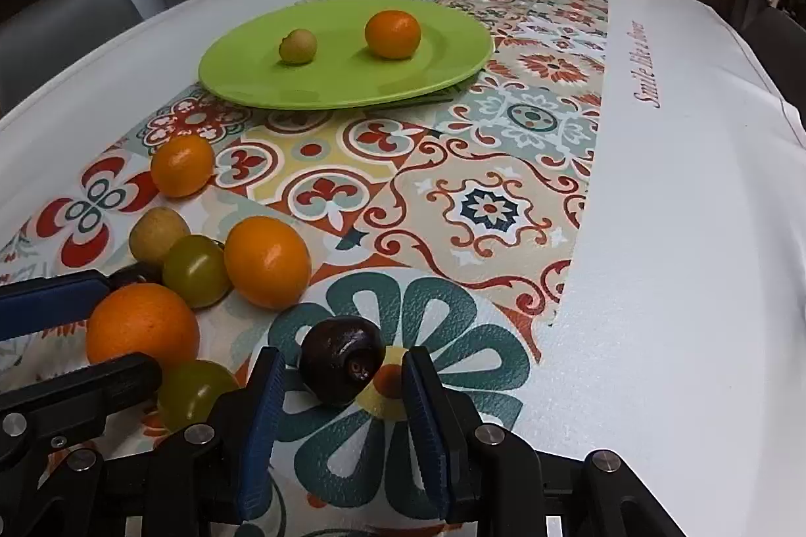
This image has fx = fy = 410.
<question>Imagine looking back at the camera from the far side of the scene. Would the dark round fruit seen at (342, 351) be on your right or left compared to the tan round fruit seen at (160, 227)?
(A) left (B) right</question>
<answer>A</answer>
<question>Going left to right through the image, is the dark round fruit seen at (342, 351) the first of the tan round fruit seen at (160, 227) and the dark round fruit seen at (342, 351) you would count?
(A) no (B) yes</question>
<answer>A</answer>
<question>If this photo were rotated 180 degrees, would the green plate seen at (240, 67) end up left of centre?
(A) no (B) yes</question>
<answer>A</answer>
